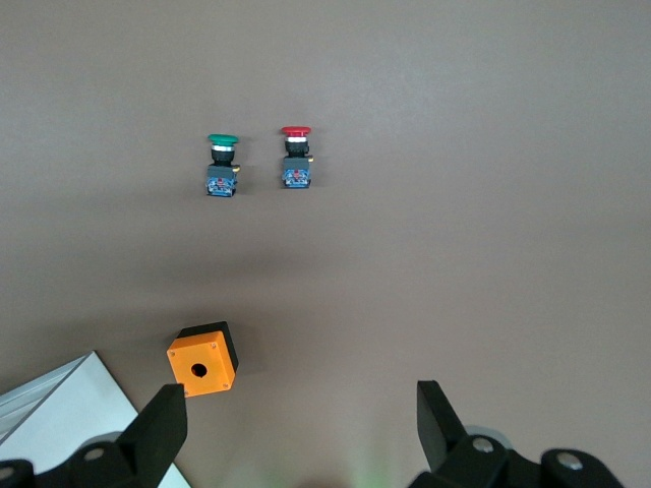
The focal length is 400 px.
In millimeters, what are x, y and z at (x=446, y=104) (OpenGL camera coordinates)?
(155, 186, -515)

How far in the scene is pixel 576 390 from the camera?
2.108ft

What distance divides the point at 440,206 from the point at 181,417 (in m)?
0.474

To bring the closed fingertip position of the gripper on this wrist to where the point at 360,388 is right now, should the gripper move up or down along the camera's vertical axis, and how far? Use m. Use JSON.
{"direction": "down", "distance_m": 0.171}

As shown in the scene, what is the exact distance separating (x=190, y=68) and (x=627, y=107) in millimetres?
576

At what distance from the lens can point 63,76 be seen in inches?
19.50

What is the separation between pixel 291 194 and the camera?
1.783 ft

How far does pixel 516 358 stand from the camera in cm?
62.3

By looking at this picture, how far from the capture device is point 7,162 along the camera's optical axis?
522 mm

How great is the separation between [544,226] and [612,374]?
0.292 m

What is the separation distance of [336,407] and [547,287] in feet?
1.246

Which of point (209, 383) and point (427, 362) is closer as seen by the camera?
point (209, 383)

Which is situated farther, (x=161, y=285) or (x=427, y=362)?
(x=427, y=362)

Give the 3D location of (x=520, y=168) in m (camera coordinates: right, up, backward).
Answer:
(0.266, 0.107, -0.541)

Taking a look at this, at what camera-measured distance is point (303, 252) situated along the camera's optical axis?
567 mm

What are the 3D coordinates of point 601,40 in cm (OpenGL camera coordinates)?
(34.9, 26.2, -49.8)

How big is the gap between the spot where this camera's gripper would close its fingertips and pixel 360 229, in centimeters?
40.8

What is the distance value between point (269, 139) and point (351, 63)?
0.471 ft

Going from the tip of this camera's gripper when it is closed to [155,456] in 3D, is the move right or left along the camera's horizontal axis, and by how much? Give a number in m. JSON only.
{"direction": "left", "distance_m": 0.043}

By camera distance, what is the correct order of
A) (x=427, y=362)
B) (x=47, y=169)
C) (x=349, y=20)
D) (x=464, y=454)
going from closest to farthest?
1. (x=464, y=454)
2. (x=349, y=20)
3. (x=47, y=169)
4. (x=427, y=362)

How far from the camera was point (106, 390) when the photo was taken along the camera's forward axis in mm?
582

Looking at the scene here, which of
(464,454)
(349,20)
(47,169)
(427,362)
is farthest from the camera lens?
(427,362)

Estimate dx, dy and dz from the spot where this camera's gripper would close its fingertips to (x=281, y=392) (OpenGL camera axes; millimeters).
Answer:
(-64, -177, -466)

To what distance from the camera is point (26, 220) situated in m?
0.544

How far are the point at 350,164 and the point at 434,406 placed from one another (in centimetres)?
43.8

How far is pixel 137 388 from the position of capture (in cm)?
62.1
